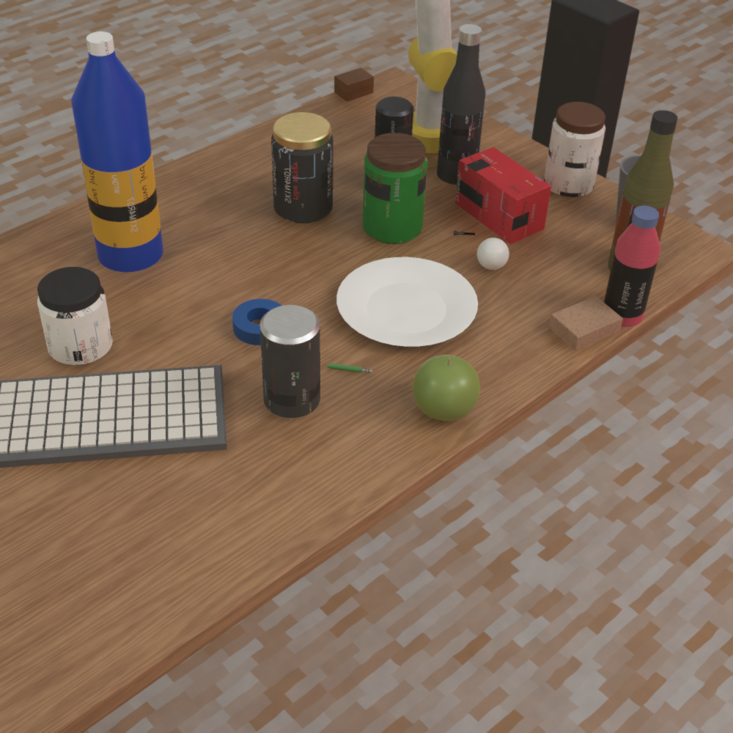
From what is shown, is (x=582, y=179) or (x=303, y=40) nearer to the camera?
(x=582, y=179)

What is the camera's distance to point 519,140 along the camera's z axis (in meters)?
1.75

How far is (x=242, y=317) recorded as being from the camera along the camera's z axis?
4.559 feet

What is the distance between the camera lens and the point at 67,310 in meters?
1.28

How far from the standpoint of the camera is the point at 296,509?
118.8 centimetres

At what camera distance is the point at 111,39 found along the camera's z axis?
4.268 feet

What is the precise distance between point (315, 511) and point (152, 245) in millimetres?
483

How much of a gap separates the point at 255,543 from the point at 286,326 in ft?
0.78

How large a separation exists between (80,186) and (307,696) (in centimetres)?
169.5

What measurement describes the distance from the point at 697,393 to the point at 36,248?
1.57 meters

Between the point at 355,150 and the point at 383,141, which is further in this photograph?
the point at 355,150

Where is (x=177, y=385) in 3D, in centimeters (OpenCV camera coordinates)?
(-22.0, 2.2, 129.9)

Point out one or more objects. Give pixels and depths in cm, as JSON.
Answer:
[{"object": "keyboard", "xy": [111, 415], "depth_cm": 125.9}, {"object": "bottle", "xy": [116, 160], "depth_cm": 136.6}]

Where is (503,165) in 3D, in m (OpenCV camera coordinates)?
(0.191, -0.281, 1.561)

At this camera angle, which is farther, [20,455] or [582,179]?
[582,179]

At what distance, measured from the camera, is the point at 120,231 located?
143.5 centimetres

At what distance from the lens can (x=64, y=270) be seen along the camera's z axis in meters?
1.32

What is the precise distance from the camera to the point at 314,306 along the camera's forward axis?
1439 millimetres
